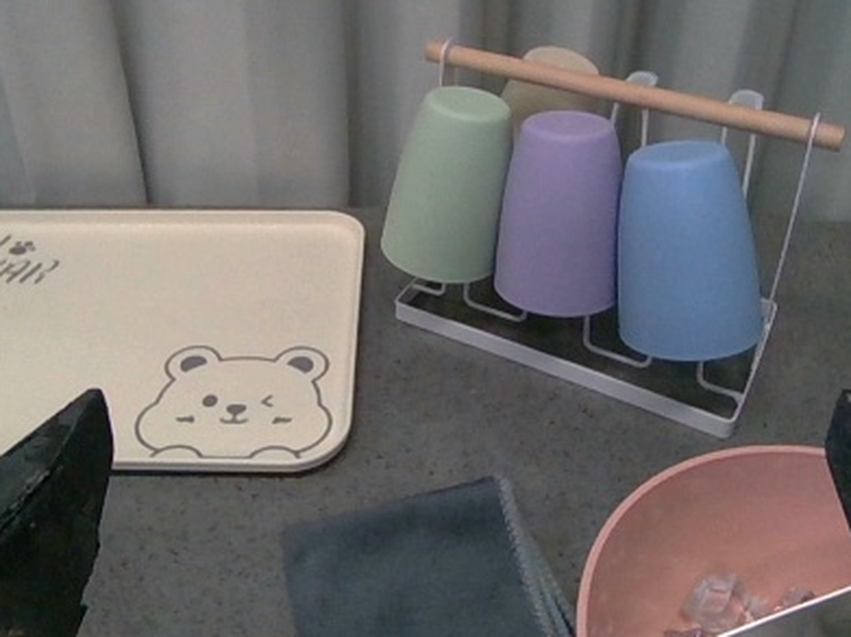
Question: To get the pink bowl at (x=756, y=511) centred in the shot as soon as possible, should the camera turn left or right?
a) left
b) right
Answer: b

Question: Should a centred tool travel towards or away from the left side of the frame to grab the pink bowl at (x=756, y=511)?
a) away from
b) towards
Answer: a

